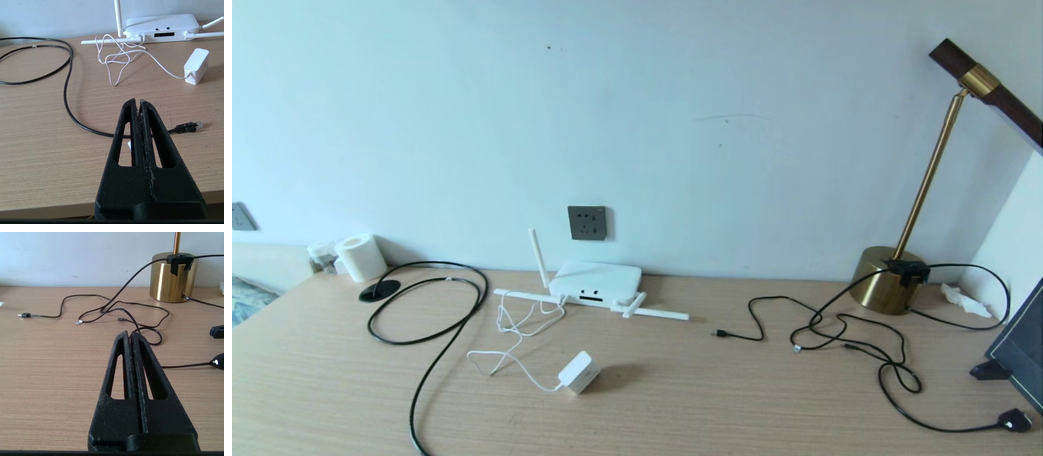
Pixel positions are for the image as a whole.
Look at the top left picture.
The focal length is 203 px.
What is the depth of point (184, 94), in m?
0.399
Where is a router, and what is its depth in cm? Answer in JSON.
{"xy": [162, 27], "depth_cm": 56.4}
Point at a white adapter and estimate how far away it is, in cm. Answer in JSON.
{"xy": [197, 66], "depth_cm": 39.2}
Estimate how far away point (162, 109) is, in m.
0.372
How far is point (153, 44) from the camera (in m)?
0.572
